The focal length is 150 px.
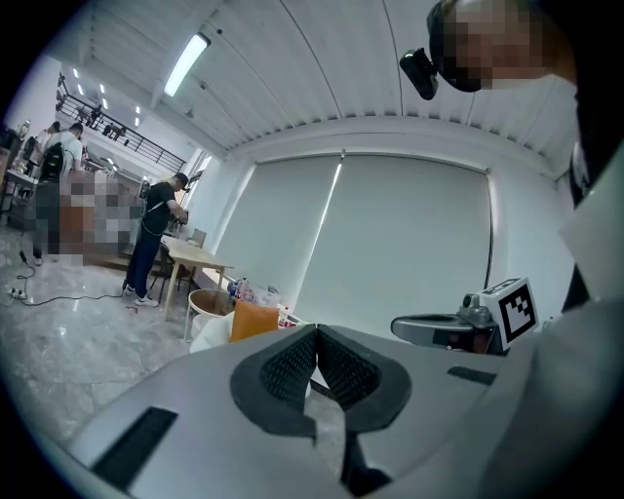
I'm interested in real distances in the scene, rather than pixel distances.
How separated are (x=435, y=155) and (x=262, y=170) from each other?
2.507 metres

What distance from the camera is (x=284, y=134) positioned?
6.146ft

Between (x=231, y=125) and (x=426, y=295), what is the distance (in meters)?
3.628

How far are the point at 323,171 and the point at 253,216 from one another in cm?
121.5

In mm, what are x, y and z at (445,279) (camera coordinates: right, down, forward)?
(1111, 247, 1002)

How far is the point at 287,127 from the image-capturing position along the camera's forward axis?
1.821 meters

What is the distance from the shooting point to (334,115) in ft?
4.785

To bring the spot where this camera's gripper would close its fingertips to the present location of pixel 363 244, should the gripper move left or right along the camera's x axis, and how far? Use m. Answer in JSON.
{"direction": "right", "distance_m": 0.460}

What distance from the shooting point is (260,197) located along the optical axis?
2142 millimetres

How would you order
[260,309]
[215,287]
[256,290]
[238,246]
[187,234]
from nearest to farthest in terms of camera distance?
[260,309] < [256,290] < [215,287] < [238,246] < [187,234]

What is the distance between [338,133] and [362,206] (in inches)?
39.71

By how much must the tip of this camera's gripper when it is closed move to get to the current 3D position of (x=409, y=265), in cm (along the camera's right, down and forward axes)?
(82.8, 8.1, 104.9)

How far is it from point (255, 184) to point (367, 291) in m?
2.325

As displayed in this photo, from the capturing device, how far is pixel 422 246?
1.143m

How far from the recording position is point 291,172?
2003 mm

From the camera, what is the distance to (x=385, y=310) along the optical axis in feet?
3.818

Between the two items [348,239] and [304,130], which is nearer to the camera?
[348,239]

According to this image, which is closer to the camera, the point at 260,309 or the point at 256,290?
the point at 260,309

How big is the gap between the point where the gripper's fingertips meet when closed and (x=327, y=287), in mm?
1363

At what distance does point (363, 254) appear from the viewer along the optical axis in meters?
1.356

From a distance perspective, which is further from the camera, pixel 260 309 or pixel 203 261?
pixel 203 261

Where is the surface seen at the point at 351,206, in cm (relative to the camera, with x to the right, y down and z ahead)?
(39.3, -47.2, 151.0)

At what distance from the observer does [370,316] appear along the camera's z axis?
3.946 feet

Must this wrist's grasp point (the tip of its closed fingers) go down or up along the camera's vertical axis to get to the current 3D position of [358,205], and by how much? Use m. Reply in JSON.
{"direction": "up", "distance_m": 0.530}

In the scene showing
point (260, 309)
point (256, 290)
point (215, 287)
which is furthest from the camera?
point (215, 287)

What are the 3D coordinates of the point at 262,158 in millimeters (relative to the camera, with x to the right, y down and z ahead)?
(-917, -1633, 2285)

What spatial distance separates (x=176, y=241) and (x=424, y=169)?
336.8 cm
